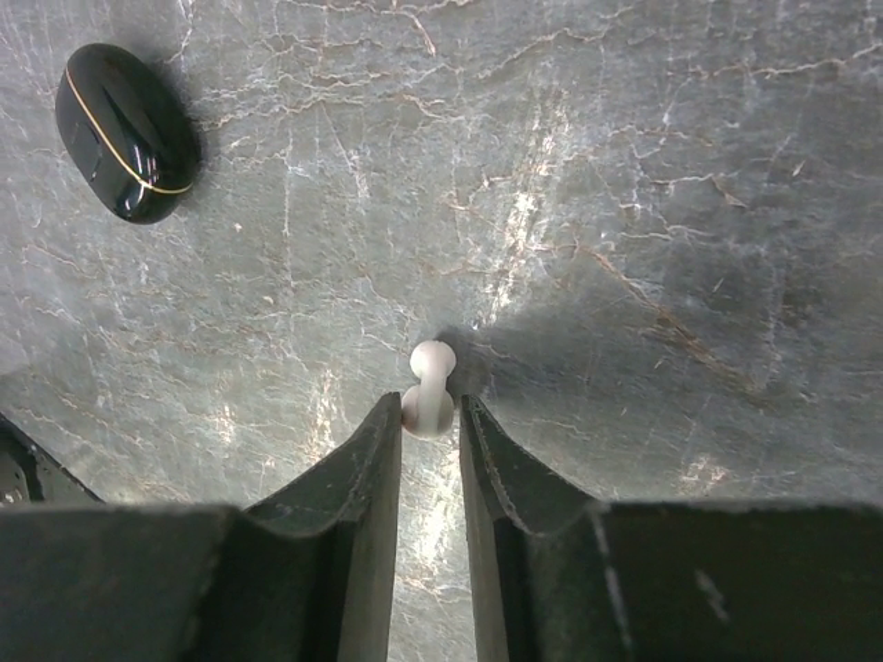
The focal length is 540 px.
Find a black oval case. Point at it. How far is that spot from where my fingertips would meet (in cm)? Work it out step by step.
Where the fingertips would meet: at (432, 407), depth ~ 14.9 cm
Black oval case: at (127, 130), depth ~ 16.4 cm
Ahead = object depth - fingertip depth = 16.4 - 14.9 = 1.5 cm
Right of the fingertips ~ -9.4 cm
Down from the fingertips ~ -8.3 cm
Total distance = sqrt(ahead**2 + right**2 + down**2) = sqrt(1.5**2 + (-9.4)**2 + (-8.3)**2) = 12.6 cm
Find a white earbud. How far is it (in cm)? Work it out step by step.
Position in the image: (428, 403)
Edges: (426, 438), (431, 341)
Apparent size = sqrt((431 - 426)**2 + (438 - 341)**2) = 97 px
Physical size ~ 2.7 cm
Distance = focal length * physical size / apparent size = 540 * 2.7 / 97 = 15.0 cm
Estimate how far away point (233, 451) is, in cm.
23.2
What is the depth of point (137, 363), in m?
0.250
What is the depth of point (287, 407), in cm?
20.3
